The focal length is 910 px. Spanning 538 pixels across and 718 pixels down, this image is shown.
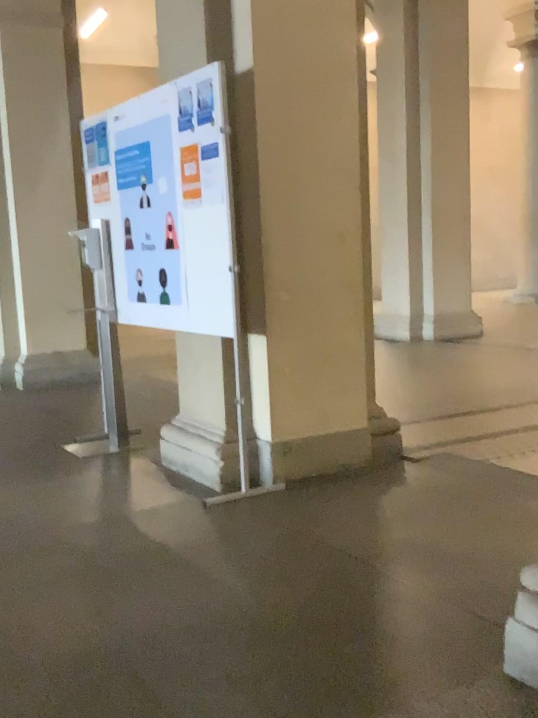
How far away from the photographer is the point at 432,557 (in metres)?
3.30

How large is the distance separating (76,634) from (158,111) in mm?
2833

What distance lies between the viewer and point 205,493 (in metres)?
4.35

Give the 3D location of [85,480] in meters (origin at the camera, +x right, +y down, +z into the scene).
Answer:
(-0.94, 0.62, 4.69)

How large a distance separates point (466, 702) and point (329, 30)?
3.14m

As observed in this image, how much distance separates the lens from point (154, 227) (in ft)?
16.2

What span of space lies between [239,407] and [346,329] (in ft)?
2.23

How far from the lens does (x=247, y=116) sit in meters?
4.21

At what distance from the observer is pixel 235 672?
2469mm

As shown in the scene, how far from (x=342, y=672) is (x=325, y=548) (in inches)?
40.3

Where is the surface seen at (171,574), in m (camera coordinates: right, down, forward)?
(-0.35, 0.76, 3.25)

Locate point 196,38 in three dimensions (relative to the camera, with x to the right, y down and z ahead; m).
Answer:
(-0.34, -1.53, 4.36)

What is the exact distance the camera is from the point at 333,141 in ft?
14.2

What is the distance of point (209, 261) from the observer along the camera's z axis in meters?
4.35

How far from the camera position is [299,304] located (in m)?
4.31

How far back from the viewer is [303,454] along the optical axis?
440cm
